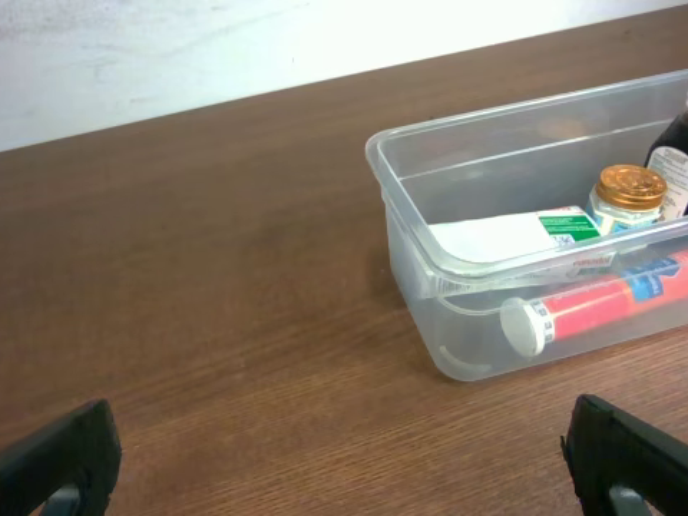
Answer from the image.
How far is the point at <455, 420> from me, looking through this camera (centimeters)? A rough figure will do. 25 cm.
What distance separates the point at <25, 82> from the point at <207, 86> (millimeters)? Just about 194 mm.
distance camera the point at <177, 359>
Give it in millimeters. That's 297 mm.
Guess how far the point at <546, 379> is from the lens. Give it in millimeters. I'd say 261 mm.
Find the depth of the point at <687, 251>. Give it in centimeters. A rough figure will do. Roughly 25 cm from the viewpoint.
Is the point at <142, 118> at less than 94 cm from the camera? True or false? true
